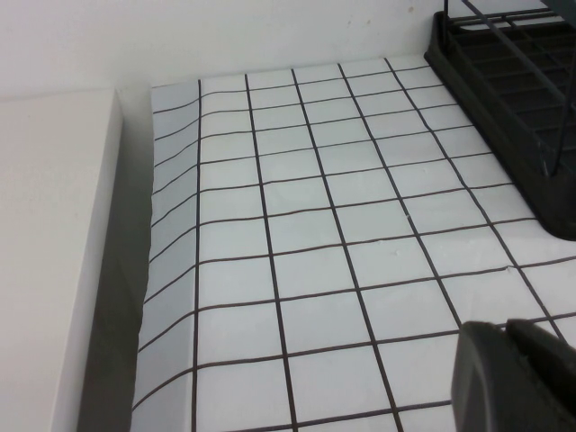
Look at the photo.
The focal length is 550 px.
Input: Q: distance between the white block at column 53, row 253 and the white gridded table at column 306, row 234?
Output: I get 18.2 centimetres.
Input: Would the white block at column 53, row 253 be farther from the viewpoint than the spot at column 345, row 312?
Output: yes
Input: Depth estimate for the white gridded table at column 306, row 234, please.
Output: Approximately 37.8 centimetres.
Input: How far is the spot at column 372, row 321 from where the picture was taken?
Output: That's 31.4 centimetres.
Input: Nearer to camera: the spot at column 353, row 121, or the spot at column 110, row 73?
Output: Should be the spot at column 353, row 121.
